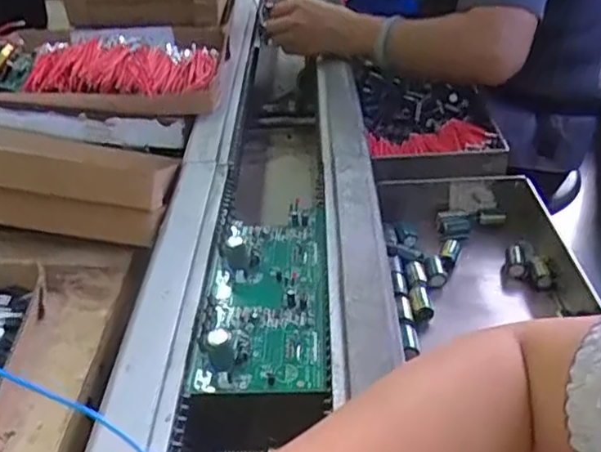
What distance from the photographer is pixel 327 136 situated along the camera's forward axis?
71.1cm

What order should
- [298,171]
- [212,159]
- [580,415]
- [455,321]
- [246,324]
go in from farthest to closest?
[298,171], [212,159], [455,321], [246,324], [580,415]

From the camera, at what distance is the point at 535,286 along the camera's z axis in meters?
0.561

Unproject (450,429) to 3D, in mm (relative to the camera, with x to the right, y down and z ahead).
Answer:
(74, 99, 310)

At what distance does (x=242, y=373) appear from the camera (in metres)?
0.439

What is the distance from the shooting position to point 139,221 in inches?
22.64

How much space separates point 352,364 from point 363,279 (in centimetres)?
8.9

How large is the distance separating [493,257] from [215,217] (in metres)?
0.262

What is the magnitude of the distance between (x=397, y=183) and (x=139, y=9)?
52.1 centimetres

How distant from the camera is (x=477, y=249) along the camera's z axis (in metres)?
0.605

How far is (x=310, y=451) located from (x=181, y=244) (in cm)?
29.0

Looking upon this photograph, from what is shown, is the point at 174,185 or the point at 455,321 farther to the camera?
the point at 174,185

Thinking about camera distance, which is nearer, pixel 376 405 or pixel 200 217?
pixel 376 405

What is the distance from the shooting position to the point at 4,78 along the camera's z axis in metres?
0.806

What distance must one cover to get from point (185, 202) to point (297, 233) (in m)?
0.118

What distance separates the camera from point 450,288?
58.1cm

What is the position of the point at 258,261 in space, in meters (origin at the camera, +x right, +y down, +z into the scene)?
(-0.035, 0.031, 0.540)

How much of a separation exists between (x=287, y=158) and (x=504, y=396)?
1.959ft

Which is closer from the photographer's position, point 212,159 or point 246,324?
point 246,324

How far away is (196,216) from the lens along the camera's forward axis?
583 mm

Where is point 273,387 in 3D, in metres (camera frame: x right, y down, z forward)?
(-0.018, 0.109, 0.426)

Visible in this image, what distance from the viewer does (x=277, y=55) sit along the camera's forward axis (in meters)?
1.059

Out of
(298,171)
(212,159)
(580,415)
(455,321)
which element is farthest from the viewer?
(298,171)
